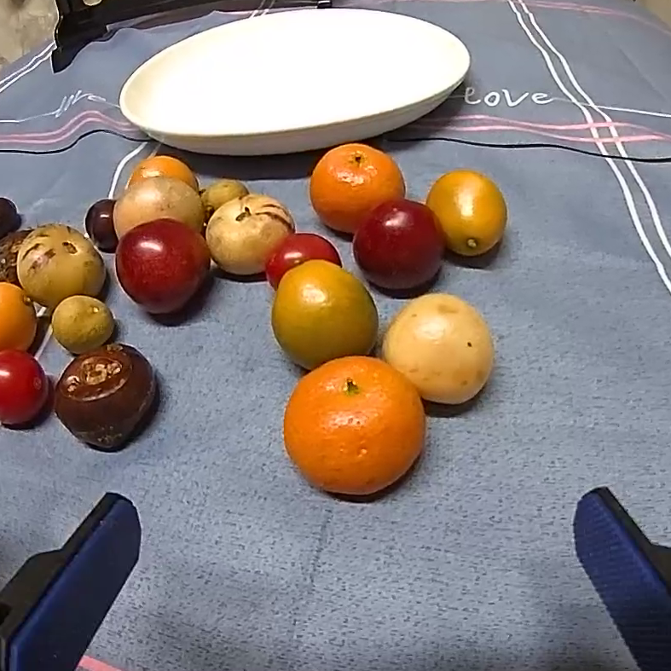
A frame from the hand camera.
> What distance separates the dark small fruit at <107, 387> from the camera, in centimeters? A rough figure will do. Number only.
17
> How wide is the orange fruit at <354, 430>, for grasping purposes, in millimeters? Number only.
43
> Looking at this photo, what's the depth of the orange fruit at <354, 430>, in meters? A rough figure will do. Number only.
0.15
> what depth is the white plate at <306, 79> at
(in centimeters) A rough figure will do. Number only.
37
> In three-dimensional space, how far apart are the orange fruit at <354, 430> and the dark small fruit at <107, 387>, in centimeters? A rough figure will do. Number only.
9
